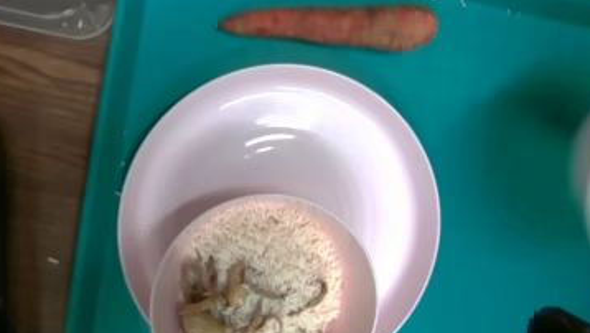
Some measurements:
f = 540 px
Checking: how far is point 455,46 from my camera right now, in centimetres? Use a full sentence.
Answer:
The camera is separated from point 455,46 by 33.6 centimeters.
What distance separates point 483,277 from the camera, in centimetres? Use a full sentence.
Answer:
The distance between the lens and point 483,277 is 35.5 centimeters.
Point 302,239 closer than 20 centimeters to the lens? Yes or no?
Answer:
no
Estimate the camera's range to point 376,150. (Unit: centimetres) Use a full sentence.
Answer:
Judging by eye, point 376,150 is 32.3 centimeters from the camera.
